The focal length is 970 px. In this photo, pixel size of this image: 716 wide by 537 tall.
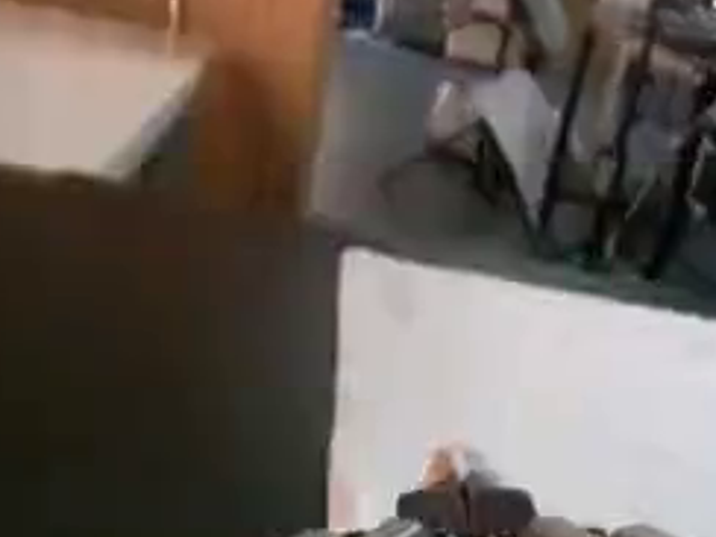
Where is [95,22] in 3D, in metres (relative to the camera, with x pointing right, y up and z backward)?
(-0.304, 0.288, -1.151)

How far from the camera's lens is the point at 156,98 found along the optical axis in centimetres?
87.8

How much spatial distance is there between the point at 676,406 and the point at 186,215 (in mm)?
317

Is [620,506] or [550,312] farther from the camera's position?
[550,312]

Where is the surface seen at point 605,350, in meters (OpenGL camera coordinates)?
(0.139, -0.046, -0.536)

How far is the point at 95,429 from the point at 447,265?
0.915 feet

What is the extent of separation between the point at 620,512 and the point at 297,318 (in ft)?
0.650

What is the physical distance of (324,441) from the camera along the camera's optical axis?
1.342 ft

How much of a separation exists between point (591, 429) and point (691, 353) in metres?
0.129

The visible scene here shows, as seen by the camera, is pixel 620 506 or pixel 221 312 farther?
pixel 221 312

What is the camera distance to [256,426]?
1.356ft

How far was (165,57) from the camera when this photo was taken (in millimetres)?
1052

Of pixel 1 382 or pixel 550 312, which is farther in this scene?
pixel 550 312

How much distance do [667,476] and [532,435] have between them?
0.204ft

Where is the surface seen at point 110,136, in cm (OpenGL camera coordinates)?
(-18.5, 9.9, -74.0)

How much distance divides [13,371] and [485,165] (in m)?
3.384

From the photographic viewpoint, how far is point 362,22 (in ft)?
21.966

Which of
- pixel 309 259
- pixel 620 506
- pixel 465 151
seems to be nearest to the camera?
pixel 620 506

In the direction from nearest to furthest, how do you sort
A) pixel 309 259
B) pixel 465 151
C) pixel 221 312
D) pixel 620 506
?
pixel 620 506, pixel 221 312, pixel 309 259, pixel 465 151

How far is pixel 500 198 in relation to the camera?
362.2 cm

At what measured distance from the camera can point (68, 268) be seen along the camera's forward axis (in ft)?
1.705

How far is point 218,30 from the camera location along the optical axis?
1.179 metres

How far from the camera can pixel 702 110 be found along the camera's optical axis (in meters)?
2.327
